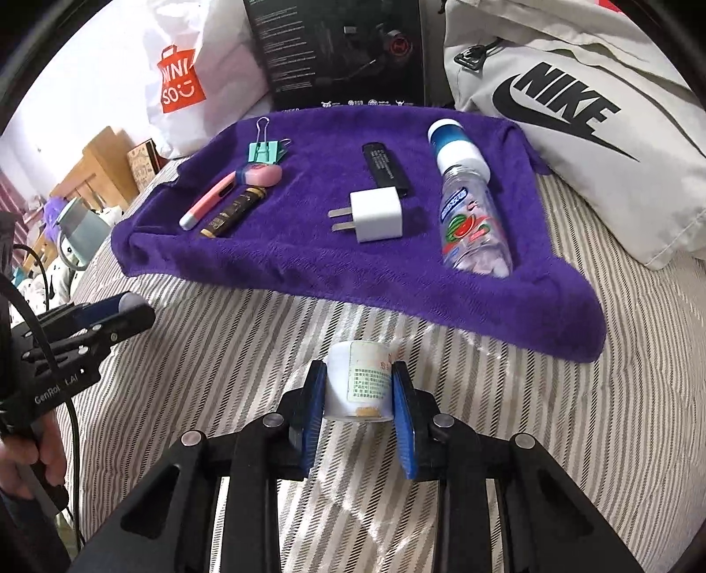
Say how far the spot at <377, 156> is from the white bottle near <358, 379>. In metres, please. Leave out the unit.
0.184
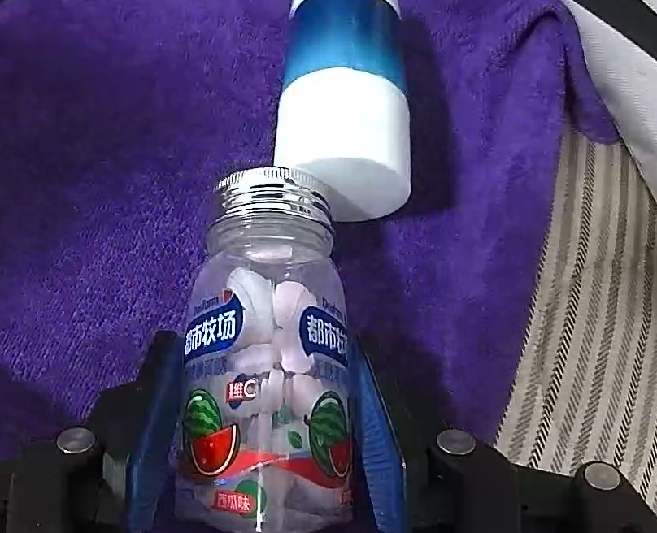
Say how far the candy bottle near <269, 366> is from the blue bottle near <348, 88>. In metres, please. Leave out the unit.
0.069
